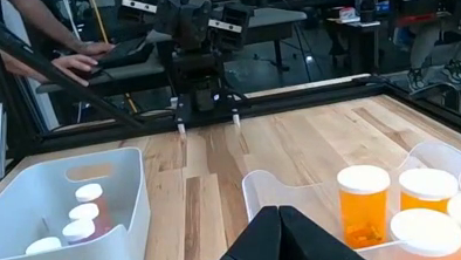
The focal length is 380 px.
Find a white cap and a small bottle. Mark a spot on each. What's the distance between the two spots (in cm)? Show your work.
White cap: at (427, 231), depth ≈ 25.7 cm
Small bottle: at (89, 195), depth ≈ 39.0 cm
Gap in the image plane ≈ 28.6 cm
Depth gap = 39.0 - 25.7 = 13.3 cm
Distance = sqrt(gap in the image plane^2 + depth gap^2) = sqrt(28.6^2 + 13.3^2) = 31.5 cm
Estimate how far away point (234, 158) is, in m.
0.583
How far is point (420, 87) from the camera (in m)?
0.670
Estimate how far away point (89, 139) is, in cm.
73.0
